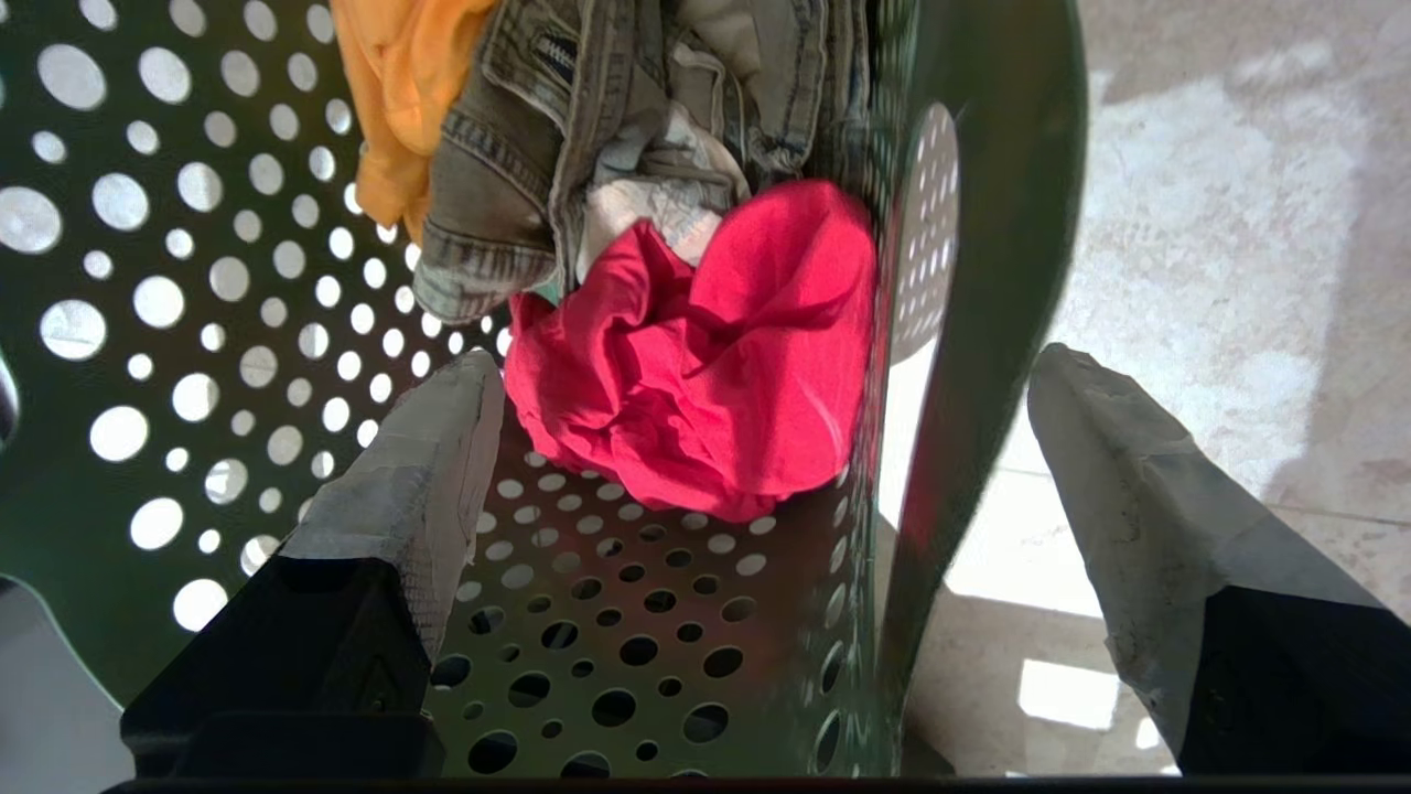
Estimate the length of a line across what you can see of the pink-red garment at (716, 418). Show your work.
True size ≈ 13.9 cm
Edges: (674, 253), (743, 520)
Size in the image = √((743 − 674)² + (520 − 253)²) = 276 px
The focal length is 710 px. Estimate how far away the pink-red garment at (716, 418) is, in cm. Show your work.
Distance from the camera = focal length × true size ÷ size in the image = 710 × 13.9 ÷ 276 = 35.8 cm
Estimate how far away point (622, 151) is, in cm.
34.1
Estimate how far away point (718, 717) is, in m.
0.288
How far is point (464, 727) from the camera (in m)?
0.283
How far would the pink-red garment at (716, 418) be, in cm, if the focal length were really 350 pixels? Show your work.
Distance from the camera = focal length × true size ÷ size in the image = 350 × 13.9 ÷ 276 = 17.6 cm
